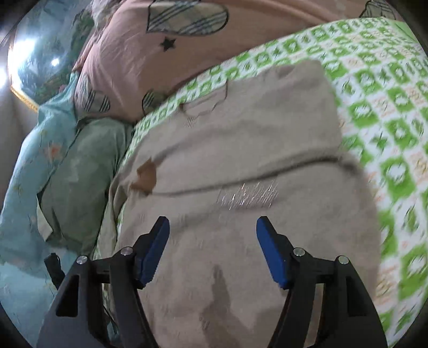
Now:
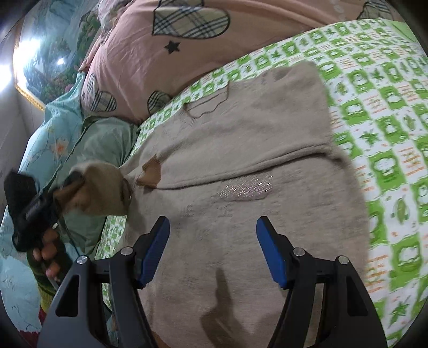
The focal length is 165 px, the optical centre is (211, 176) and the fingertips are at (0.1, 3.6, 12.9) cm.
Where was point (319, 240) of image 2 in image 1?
[329, 252]
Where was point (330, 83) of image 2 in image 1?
[336, 82]
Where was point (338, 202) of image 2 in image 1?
[350, 213]
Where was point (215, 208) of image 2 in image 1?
[216, 215]
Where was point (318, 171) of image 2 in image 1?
[327, 178]
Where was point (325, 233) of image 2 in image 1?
[335, 245]
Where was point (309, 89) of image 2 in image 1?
[314, 89]
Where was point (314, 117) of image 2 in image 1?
[321, 120]
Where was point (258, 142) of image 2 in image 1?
[260, 145]
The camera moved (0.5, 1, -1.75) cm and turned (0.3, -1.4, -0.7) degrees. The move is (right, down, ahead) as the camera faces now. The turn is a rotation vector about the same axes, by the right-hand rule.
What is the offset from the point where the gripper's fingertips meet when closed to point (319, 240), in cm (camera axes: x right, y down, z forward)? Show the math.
In image 1: (329, 252)
Lens distortion: too large to triangulate
Estimated depth ~ 12.0 cm
Right of the camera ~ 9.9 cm
Down from the camera ~ 5.9 cm
Offset = (right, down, depth) - fingertips = (9.9, 5.9, 12.0) - (0.1, 3.6, 12.9) = (9.8, 2.3, -0.9) cm
If I closed now, would that point be between the fingertips? no
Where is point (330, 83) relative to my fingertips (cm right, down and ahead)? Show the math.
In image 1: (336, 82)
Lens distortion: too large to triangulate
Estimated depth ~ 17.6 cm
Right of the camera ~ 18.5 cm
Down from the camera ~ -14.6 cm
Offset = (right, down, depth) - fingertips = (18.5, -14.6, 17.6) - (0.1, 3.6, 12.9) = (18.4, -18.2, 4.7) cm
If I closed now, would that point be between the fingertips? no
